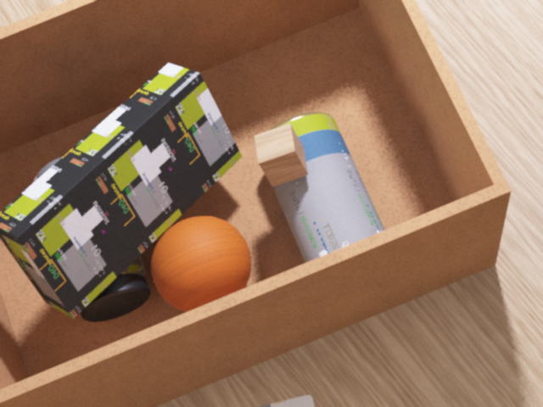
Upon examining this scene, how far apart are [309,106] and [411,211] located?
0.409 ft

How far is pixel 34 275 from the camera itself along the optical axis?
0.918 m

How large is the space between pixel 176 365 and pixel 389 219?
0.724ft

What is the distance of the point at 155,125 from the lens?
930 mm

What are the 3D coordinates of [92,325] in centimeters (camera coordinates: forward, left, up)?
(100.8, 14.2, -9.7)

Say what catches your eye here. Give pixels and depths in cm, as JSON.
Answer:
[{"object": "can", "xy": [326, 191], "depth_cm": 95.5}, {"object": "cube", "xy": [281, 154], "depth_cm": 93.2}]

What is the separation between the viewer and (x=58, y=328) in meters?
1.010

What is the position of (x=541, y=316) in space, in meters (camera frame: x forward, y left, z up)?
(0.976, -0.208, -0.087)

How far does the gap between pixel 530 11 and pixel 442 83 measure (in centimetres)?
23.3

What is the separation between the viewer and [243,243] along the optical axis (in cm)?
96.3

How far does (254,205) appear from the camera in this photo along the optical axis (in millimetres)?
1028

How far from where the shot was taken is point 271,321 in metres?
0.895

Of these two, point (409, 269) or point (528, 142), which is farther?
point (528, 142)

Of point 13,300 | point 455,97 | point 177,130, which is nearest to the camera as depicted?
point 455,97

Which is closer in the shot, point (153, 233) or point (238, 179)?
point (153, 233)

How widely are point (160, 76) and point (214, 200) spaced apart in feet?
0.408

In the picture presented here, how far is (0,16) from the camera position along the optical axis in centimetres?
111.5

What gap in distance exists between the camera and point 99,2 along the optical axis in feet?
3.017
